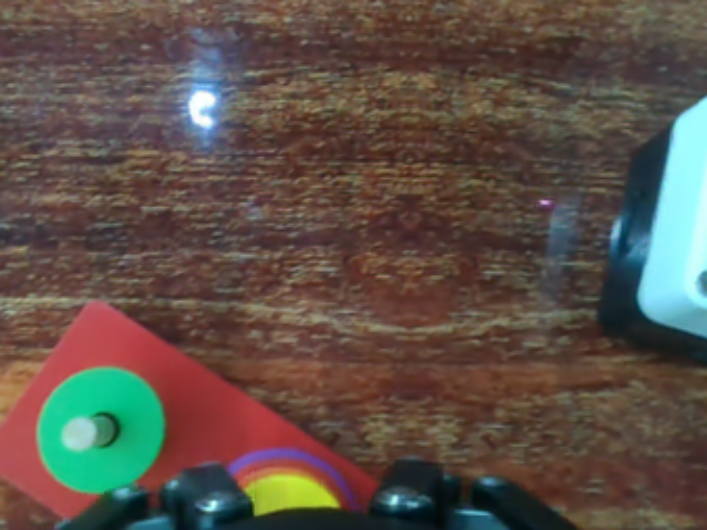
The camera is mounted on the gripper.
Depth estimate for the green disc seen at (x=88, y=437), please. [centimeters]
23.2
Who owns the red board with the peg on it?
The photo can't tell us who owns the red board.
At what distance from the camera does the spot at pixel (x=630, y=412) appear? [centimeters]
32.1
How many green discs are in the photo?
Just one
What's the distance to the spot at pixel (x=15, y=301) from the camera position? [centimeters]
30.2
distance camera the small yellow Hanoi block seen at (x=288, y=487)
[centimeters]
26.1
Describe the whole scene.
A glossy brown wood-grain surface fills most of the view, with a bright light reflected in it. At the lower left is a red board holding a green disc on a peg and a stack of colored discs with yellow on top, partly hidden by the black gripper at the bottom edge. A black object with a pale whitish-blue top is partly visible at the right edge.
